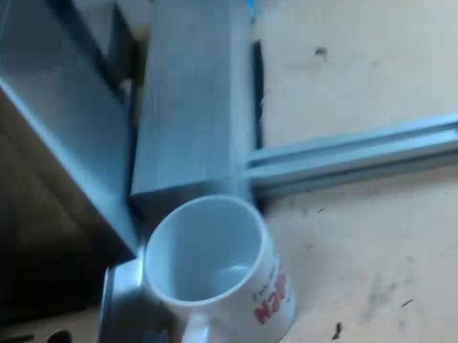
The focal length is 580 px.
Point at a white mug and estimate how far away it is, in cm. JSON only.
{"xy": [213, 267], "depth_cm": 42.7}
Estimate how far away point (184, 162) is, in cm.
43.4
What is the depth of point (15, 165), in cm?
33.9
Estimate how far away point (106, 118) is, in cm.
41.1
